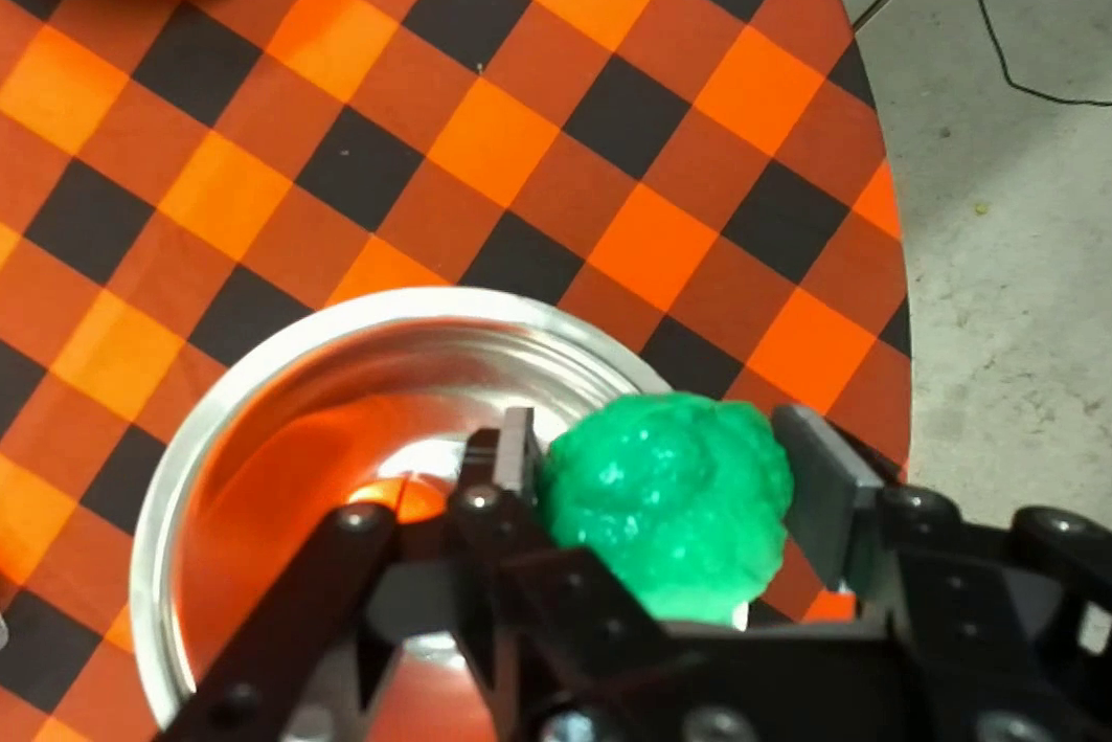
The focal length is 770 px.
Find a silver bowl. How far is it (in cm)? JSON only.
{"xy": [347, 408], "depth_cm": 29.8}
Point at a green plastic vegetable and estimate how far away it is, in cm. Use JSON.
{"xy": [668, 476], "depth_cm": 13.7}
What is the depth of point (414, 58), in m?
0.33
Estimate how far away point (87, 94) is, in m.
0.32
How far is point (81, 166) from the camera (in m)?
0.32
